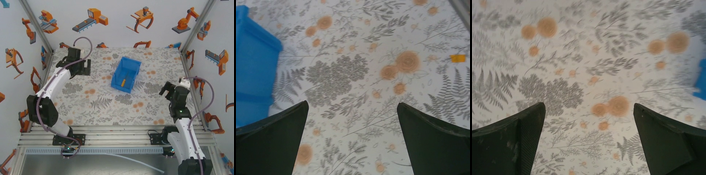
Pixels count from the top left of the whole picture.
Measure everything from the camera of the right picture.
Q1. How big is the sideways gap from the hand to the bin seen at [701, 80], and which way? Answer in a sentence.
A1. The side offset from the fingertips to the bin seen at [701, 80] works out to 21.9 cm to the right.

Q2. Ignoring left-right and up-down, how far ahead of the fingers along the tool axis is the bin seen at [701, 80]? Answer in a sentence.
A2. The forward distance from the fingertips along the gripper's axis to the bin seen at [701, 80] is 10.9 cm.

